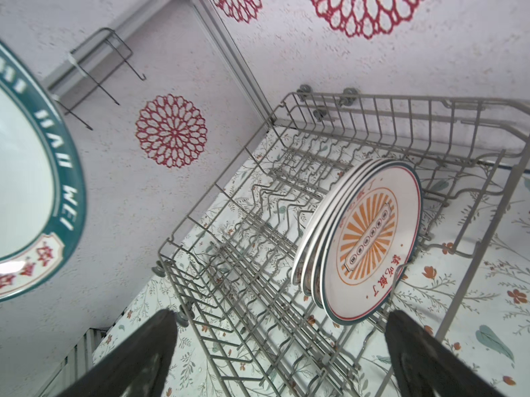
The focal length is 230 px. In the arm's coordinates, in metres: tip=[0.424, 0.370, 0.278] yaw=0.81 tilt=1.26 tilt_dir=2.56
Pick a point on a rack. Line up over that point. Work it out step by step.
Rack: at (278, 353)
Going straight down, the gripper lands at: (383, 381)
Gap right in the picture ≈ -0.134 m
Gap up in the picture ≈ 0.037 m
Picture right, in the arm's axes = (cos(yaw), sin(yaw)) = (cos(0.81), sin(0.81)) = (0.689, 0.724)
Picture up, in the arm's axes = (-sin(yaw), cos(yaw)) = (-0.724, 0.689)
Move = gap right × picture right + gap up × picture up = -0.134 × (0.689, 0.724) + 0.037 × (-0.724, 0.689) = (-0.119, -0.072) m
Goal = tip + move = (0.424, 0.370) + (-0.119, -0.072) = (0.305, 0.298) m
Distance to move = √((-0.119)² + (-0.072)²) = 0.139 m
Lined up to begin with (within 0.02 m)? 0.139 ≥ 0.02, so no
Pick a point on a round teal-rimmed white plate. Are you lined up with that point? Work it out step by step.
Round teal-rimmed white plate: at (24, 196)
Going straight down, the gripper lands at: (383, 381)
Gap right in the picture ≈ -0.137 m
Gap up in the picture ≈ 0.067 m
Picture right, in the arm's axes = (cos(yaw), sin(yaw)) = (cos(0.81), sin(0.81)) = (0.689, 0.724)
Picture up, in the arm's axes = (-sin(yaw), cos(yaw)) = (-0.724, 0.689)
Move = gap right × picture right + gap up × picture up = -0.137 × (0.689, 0.724) + 0.067 × (-0.724, 0.689) = (-0.143, -0.053) m
Goal = tip + move = (0.424, 0.370) + (-0.143, -0.053) = (0.281, 0.317) m
Distance to move = √((-0.143)² + (-0.053)²) = 0.153 m
Lined up (within 0.02 m)? 0.153 ≥ 0.02, so no
